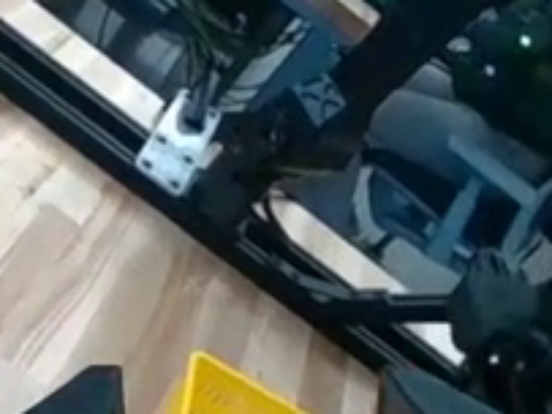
<question>Can you estimate how far pixel (441,232) is from pixel (88,382)? [metres] Round it. Tell me briefly.</question>
<answer>Estimated: 2.1 m.</answer>
<question>Can you estimate how far pixel (469,227) is from pixel (153,50)? [metres] Round it. Tell me briefly.</question>
<answer>Estimated: 1.2 m.</answer>
<question>Can you estimate how far pixel (205,28) is from pixel (218,178)? [metres] Round it. Tell me briefly.</question>
<answer>Estimated: 2.2 m.</answer>
